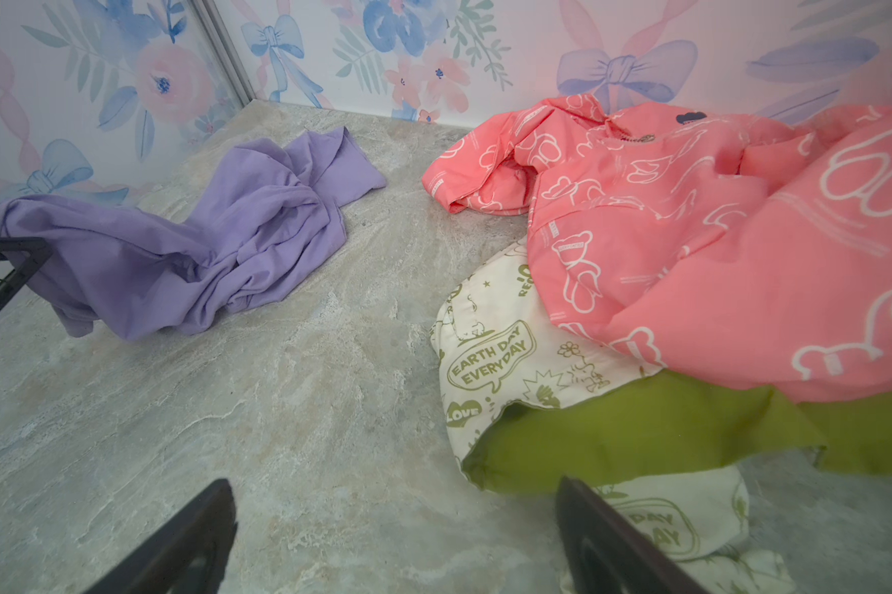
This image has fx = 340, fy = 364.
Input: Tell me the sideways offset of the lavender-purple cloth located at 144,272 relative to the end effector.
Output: left 272 mm
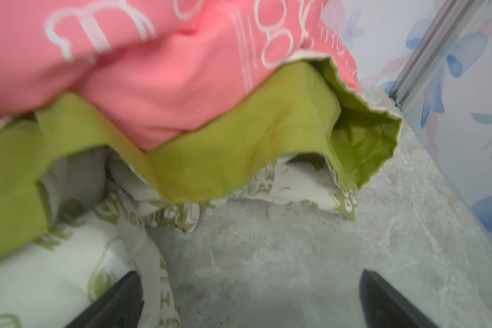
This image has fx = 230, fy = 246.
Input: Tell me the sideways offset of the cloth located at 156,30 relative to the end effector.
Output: left 33 mm
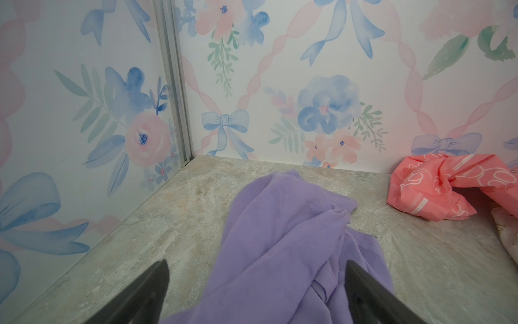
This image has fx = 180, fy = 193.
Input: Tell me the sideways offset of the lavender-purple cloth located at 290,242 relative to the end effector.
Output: right 43 mm
